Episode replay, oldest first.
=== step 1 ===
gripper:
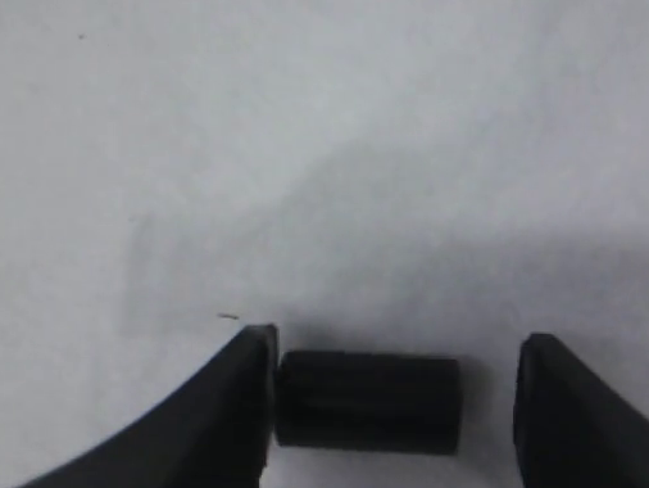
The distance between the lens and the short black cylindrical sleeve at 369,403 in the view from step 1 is 11.0 cm.
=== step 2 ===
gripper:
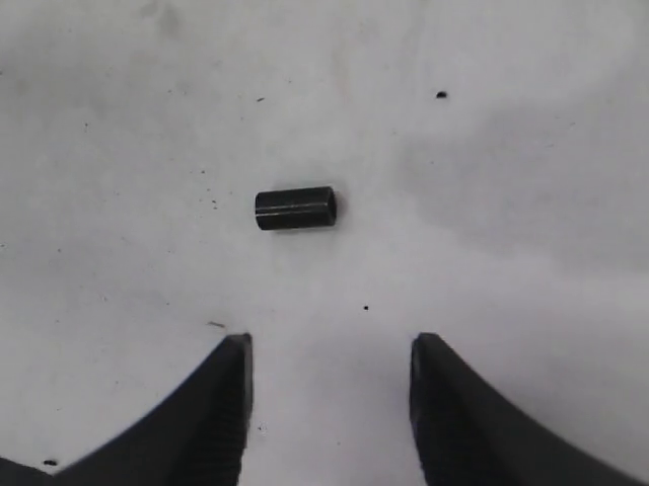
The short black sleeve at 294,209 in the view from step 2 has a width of 1.8 cm.
